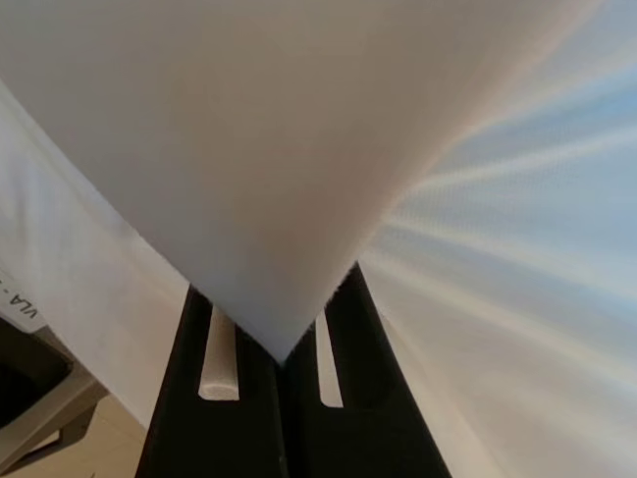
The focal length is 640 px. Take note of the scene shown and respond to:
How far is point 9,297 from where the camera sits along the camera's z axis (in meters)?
0.49

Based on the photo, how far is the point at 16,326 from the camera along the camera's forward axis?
512 millimetres

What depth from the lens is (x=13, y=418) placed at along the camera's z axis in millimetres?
614

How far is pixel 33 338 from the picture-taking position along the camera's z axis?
1.740ft

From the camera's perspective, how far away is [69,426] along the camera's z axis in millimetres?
679
